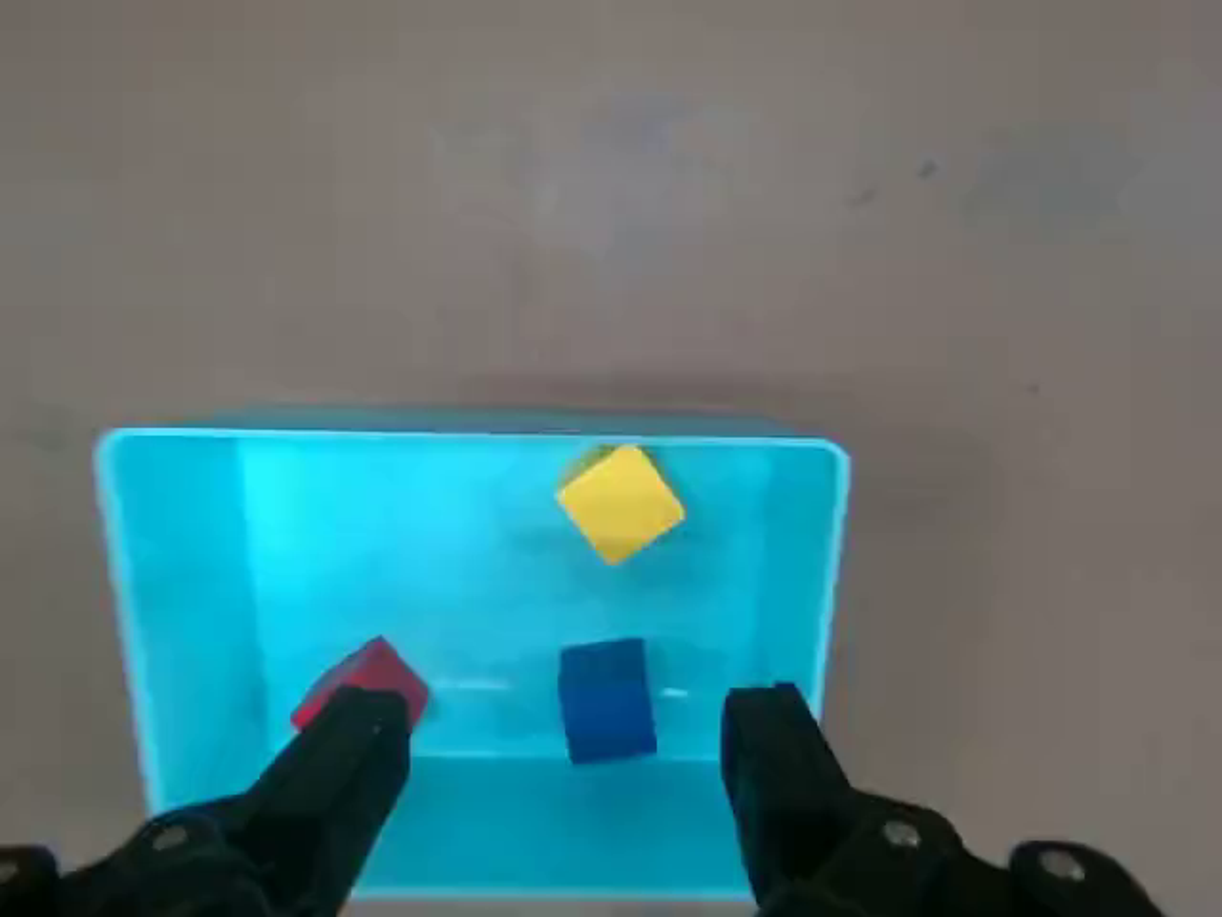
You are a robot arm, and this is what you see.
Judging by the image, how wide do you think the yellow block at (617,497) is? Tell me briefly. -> The width across the yellow block at (617,497) works out to 4.9 cm.
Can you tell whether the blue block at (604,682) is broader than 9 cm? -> No.
